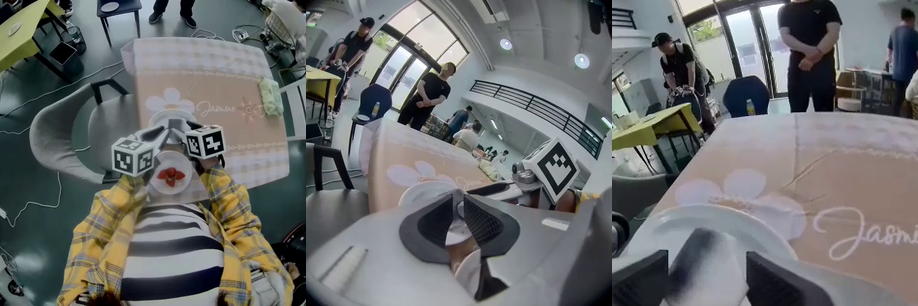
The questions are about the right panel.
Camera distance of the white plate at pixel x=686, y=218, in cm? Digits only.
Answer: 13.6
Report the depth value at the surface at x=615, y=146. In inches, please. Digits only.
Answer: 33.4
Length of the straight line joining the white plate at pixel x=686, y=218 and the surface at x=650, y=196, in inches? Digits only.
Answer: 17.6
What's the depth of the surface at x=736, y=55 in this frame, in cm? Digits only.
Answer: 361.4
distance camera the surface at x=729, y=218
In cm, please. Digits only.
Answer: 14.0
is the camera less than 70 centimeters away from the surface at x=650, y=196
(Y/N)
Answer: Y
